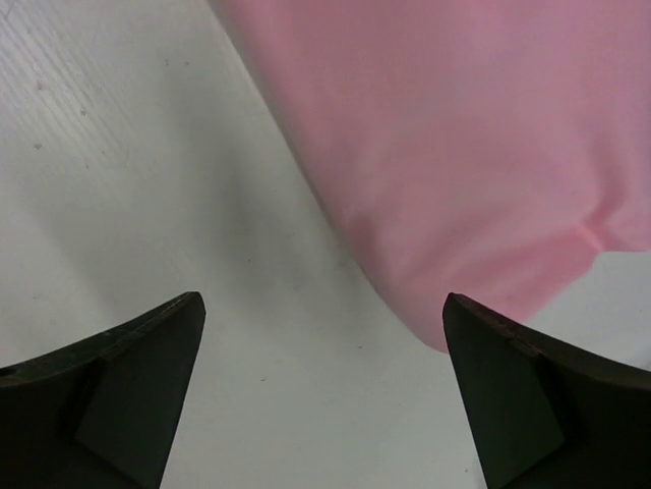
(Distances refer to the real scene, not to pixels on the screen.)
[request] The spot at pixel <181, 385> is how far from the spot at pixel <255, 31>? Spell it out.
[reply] Six inches.
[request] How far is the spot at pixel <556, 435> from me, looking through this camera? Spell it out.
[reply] Three inches.
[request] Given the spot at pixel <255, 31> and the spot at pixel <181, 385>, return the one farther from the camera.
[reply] The spot at pixel <255, 31>.
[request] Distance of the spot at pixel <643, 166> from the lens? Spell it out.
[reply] Ten inches.
